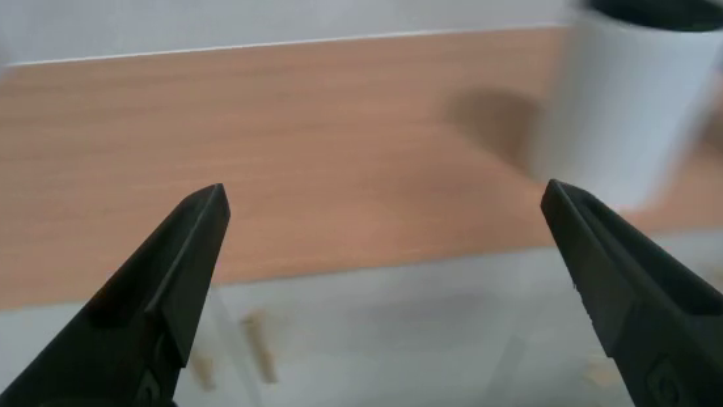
What's the depth of the surface at 326,317 in this frame?
A. 485.8 cm
B. 107.6 cm
C. 228.6 cm
D. 50.6 cm
Answer: D
I want to know how far the pale cylinder located at 626,92 is from the camera.
A. 40.4 cm
B. 25.0 cm
Answer: A
Looking at this photo, what's the depth of the surface at 214,136?
A. 61.0 cm
B. 31.9 cm
Answer: A
please estimate depth for the surface at 109,72
A. 77.0 cm
B. 38.7 cm
C. 19.5 cm
D. 153.3 cm
Answer: A
depth check: the surface at 170,13 vs the surface at 102,190, which is farther
A. the surface at 102,190
B. the surface at 170,13
Answer: B
I'd like the distance from the camera to the surface at 321,20.
A. 25.0 cm
B. 157.2 cm
C. 46.1 cm
D. 85.2 cm
Answer: D
What's the as-the-crow-flies distance from the surface at 321,20 to the pale cylinder located at 626,92?
A. 535.6 cm
B. 126.4 cm
C. 61.4 cm
D. 260.2 cm
Answer: C
